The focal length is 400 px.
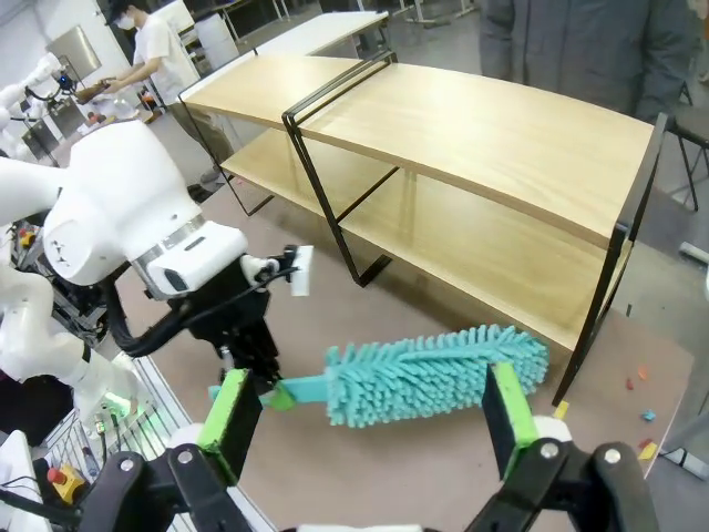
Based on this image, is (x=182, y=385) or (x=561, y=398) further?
(x=182, y=385)

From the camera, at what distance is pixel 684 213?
1562mm

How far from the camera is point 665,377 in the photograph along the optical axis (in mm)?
459

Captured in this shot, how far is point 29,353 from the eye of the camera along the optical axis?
1.979 ft

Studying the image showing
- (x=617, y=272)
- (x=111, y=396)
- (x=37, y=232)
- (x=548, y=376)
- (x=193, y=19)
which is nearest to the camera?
(x=617, y=272)

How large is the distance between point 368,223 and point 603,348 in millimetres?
415

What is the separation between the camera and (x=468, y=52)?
2.97 meters

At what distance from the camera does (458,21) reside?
11.765 feet

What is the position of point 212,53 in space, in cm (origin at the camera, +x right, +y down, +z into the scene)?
(-159.5, -245.0, 379.8)

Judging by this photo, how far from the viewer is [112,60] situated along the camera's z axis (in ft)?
15.95

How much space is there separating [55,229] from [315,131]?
1.030ft

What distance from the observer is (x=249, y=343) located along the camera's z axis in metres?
0.38

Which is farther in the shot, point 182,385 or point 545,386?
point 182,385

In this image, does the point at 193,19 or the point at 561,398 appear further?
the point at 193,19

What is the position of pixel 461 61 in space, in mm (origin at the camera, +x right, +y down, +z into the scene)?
(864, -1731, 2875)

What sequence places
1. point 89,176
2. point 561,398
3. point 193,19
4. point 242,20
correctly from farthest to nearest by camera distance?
point 242,20 > point 193,19 > point 561,398 > point 89,176

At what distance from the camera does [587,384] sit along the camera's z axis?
0.50 metres

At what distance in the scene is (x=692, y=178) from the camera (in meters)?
1.59

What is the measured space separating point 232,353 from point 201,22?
444.3 cm

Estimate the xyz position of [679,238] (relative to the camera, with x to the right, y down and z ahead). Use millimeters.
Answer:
(1577, -171, 1488)

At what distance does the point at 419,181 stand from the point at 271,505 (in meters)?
0.56

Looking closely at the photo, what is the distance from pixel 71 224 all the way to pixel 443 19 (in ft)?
14.55

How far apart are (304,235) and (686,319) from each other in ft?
5.15
